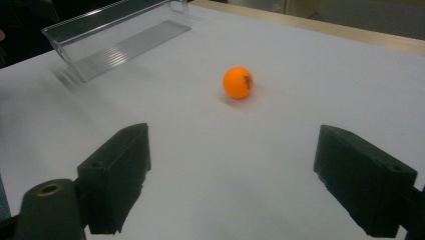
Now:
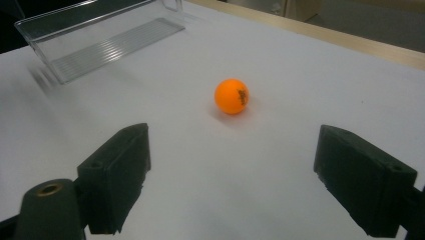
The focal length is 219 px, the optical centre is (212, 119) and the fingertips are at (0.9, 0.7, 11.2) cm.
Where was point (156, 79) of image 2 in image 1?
[169, 73]
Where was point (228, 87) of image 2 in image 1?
[234, 74]
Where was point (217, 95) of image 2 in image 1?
[225, 82]
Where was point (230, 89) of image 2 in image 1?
[237, 75]
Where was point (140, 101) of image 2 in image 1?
[155, 92]
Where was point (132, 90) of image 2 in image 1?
[148, 83]
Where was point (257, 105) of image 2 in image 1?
[261, 91]
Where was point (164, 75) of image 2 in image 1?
[176, 69]
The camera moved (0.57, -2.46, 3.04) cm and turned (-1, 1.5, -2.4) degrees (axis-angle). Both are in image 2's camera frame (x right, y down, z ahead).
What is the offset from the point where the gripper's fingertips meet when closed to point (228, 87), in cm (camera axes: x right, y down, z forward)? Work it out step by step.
Match in image 1: (234, 74)
Lens distortion: small
Without the rotation = (234, 74) rotated by (1, -1.5, 2.4) degrees = (230, 71)
Parallax in y = 71 − 87 = -16 px
Pixels from centre = 71 − 119 = -48 px
Depth = (focal length × move down − pixels from centre × move ahead) / parallax = (219 × (-2.46) − (-48) × 3.04) / (-16) = (-538.74 − (-145.92)) / (-16) = -392.82 / (-16) = 24.6 cm
Right of the camera = (x − centre x) × depth / focal length = (228 − 212) × 24.6 / 219 = 1.8 cm
Down from the camera = (y − centre y) × depth / focal length = (87 − 119) × 24.6 / 219 = -3.6 cm
From the fingertips = (right, down, depth) − fingertips = (1.8, -3.6, 24.6) − (0.9, 0.7, 11.2) = (0.9, -4.3, 13.4) cm
If I closed now, would that point be between the fingertips? no
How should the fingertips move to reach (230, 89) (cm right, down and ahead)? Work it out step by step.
Match in image 1: (237, 75)
Lens distortion: small
Without the rotation = (237, 75) rotated by (1, -1.5, 2.4) degrees = (233, 72)
Parallax in y = 72 − 89 = -17 px
Pixels from centre = 72 − 119 = -47 px
Depth = (focal length × move down − pixels from centre × move ahead) / parallax = (219 × (-2.46) − (-47) × 3.04) / (-17) = (-538.74 − (-142.88)) / (-17) = -395.86 / (-17) = 23.3 cm
Right of the camera = (x − centre x) × depth / focal length = (230 − 212) × 23.3 / 219 = 1.9 cm
Down from the camera = (y − centre y) × depth / focal length = (89 − 119) × 23.3 / 219 = -3.2 cm
From the fingertips = (right, down, depth) − fingertips = (1.9, -3.2, 23.3) − (0.9, 0.7, 11.2) = (1.0, -3.9, 12.1) cm
If I closed now, would that point be between the fingertips? no
